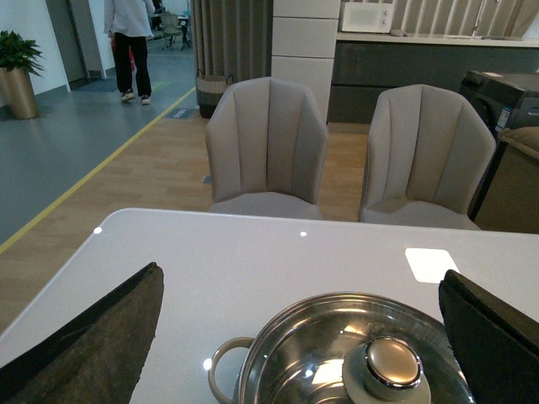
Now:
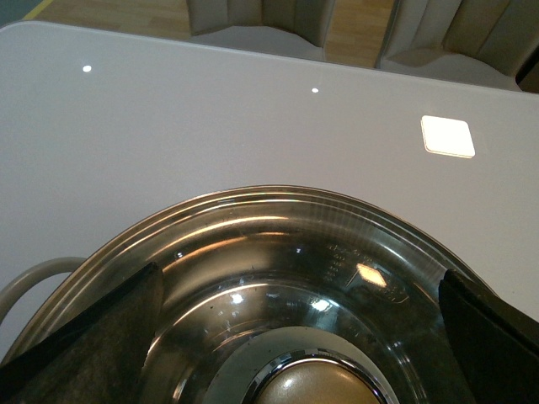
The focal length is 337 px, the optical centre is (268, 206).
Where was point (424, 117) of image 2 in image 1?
[406, 250]
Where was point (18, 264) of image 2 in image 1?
[157, 369]
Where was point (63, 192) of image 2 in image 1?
[176, 319]
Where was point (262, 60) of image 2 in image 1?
[288, 222]
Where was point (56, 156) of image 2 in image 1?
[166, 296]
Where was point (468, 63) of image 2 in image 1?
[429, 207]
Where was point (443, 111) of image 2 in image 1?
[416, 246]
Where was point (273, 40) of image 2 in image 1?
[277, 202]
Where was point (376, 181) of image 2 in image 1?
[383, 295]
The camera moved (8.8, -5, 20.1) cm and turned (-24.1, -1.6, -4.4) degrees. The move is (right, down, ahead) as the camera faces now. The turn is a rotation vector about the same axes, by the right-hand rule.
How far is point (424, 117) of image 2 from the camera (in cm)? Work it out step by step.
In image 1: (406, 250)
Lens distortion: small
Without the rotation = (406, 250) rotated by (24.1, 1.6, 4.4) degrees = (423, 117)
Disparity in x = 423 - 424 = -1 px, too small to triangulate
Depth: about 46.9 cm
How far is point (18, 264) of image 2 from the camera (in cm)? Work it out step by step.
In image 1: (157, 369)
Lens distortion: small
Without the rotation = (157, 369) rotated by (24.1, 1.6, 4.4) degrees = (172, 208)
Disparity in x = 172 - 18 = 154 px
Pixels from centre = 172 - 268 = -96 px
Depth = (focal length * move right - pixels from centre * move ahead) / disparity = (337 * 8.8 - (-96) * 20.1) / 154 = (2965.6 - (-1929.6)) / 154 = 4895.2 / 154 = 31.8 cm
